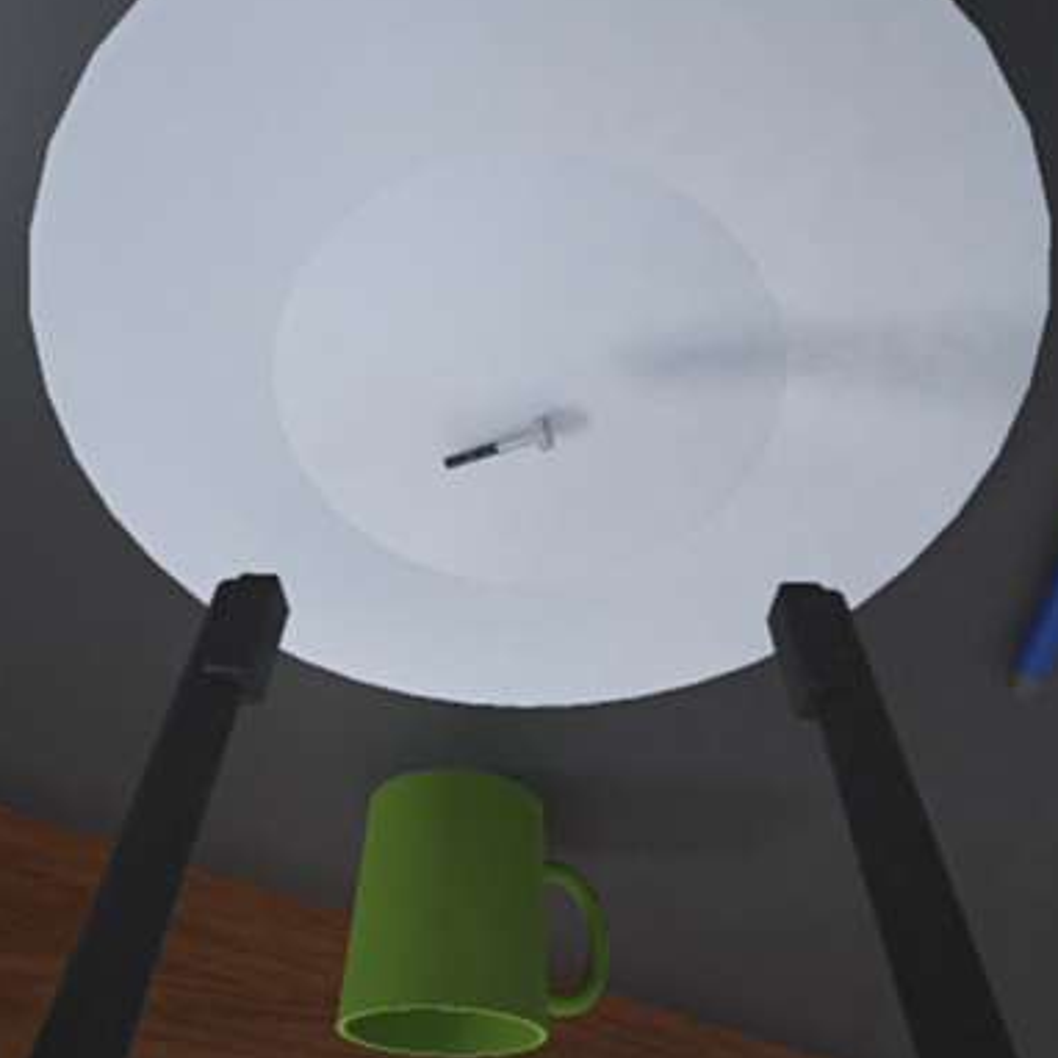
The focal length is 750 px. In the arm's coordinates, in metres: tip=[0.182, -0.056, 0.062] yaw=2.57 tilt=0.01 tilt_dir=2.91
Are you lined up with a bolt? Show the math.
Bolt: at (505, 444)
Spot straight below the gripper: (525, 394)
Error right in the picture ~ -0.006 m
Error up in the picture ~ -0.012 m
Picture right, in the arm's axes = (cos(yaw), sin(yaw)) = (cos(2.57), sin(2.57)) = (-0.841, 0.541)
Picture up, in the arm's axes = (-sin(yaw), cos(yaw)) = (-0.541, -0.841)
Move = error right * picture right + error up * picture up = -0.006 * (-0.841, 0.541) + (-0.012) * (-0.541, -0.841) = (0.012, 0.007) m
New position = tip + move = (0.182, -0.056) + (0.012, 0.007) = (0.194, -0.049) m
Length of the move = sqrt(0.012**2 + 0.007**2) = 0.014 m
Lined up (within 0.02 m)? 0.014 < 0.02, so yes
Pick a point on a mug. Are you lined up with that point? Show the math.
Mug: at (458, 920)
Spot straight below the gripper: (525, 394)
Error right in the picture ~ -0.027 m
Error up in the picture ~ -0.218 m
Picture right, in the arm's axes = (cos(yaw), sin(yaw)) = (cos(2.57), sin(2.57)) = (-0.841, 0.541)
Picture up, in the arm's axes = (-sin(yaw), cos(yaw)) = (-0.541, -0.841)
Move = error right * picture right + error up * picture up = -0.027 * (-0.841, 0.541) + (-0.218) * (-0.541, -0.841) = (0.141, 0.169) m
New position = tip + move = (0.182, -0.056) + (0.141, 0.169) = (0.323, 0.113) m
Length of the move = sqrt(0.141**2 + 0.169**2) = 0.220 m
Lined up (within 0.02 m)? 0.220 >= 0.02, so no
